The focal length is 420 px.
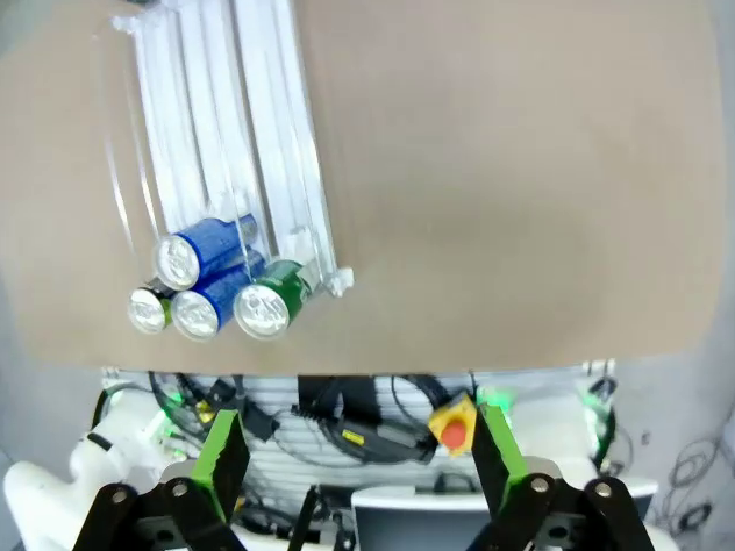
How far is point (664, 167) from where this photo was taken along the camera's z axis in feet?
1.226

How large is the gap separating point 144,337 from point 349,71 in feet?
1.571

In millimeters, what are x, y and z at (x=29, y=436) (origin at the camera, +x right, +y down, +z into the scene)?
(-2514, 1174, 2224)

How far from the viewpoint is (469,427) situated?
1.960 ft

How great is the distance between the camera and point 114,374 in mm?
824

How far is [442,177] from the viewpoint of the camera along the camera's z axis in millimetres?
427

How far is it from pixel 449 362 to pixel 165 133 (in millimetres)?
447

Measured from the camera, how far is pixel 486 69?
0.379m

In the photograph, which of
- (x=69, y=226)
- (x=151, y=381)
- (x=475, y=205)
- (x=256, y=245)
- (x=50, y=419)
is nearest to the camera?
(x=475, y=205)

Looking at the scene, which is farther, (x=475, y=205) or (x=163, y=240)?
(x=475, y=205)

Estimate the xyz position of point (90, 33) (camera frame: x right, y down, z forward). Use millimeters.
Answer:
(-385, -340, 423)

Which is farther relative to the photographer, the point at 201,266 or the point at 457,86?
the point at 457,86

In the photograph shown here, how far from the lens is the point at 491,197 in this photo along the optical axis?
0.425 m

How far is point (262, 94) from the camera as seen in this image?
16.47 inches

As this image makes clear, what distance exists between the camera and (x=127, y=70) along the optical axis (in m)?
0.437

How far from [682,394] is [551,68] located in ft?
5.599

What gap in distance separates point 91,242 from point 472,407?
641 mm

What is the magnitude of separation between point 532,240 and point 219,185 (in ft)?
1.174

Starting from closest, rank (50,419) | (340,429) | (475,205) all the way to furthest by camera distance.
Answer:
(475,205), (340,429), (50,419)

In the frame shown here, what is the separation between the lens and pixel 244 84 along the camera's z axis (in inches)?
16.48

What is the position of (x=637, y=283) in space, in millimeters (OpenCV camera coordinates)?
(317, 7, 424)

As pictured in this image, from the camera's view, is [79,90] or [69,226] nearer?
[79,90]

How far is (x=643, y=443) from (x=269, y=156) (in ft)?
6.316
